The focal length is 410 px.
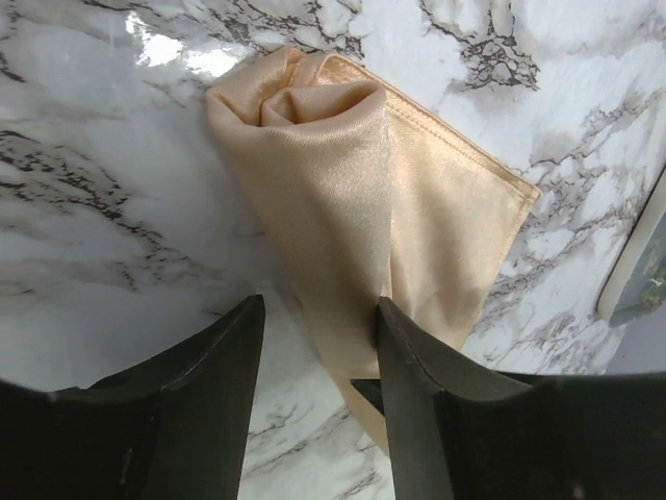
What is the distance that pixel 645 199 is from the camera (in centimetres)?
41.6

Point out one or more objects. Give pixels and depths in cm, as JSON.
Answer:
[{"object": "napkin", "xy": [364, 188], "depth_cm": 12.8}]

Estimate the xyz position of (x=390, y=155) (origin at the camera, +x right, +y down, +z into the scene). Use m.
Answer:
(0.022, -0.040, 0.164)

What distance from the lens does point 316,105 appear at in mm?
123

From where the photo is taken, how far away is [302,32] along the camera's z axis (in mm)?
123

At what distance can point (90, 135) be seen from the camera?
10.0 centimetres

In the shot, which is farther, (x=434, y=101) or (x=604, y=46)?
(x=604, y=46)

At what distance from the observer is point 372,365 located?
0.177m

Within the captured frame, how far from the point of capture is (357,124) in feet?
0.384

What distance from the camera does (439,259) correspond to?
8.50 inches

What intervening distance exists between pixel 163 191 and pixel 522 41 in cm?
17.7

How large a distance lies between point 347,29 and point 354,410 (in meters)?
0.181

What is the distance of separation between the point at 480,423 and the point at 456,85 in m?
0.162

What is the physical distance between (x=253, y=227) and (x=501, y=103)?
141 millimetres

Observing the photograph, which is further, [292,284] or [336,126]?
[292,284]

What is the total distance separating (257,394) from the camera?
0.573ft

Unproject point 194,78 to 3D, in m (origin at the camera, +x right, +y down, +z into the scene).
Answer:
(-0.038, -0.048, 0.110)

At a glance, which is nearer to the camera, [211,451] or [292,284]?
[211,451]
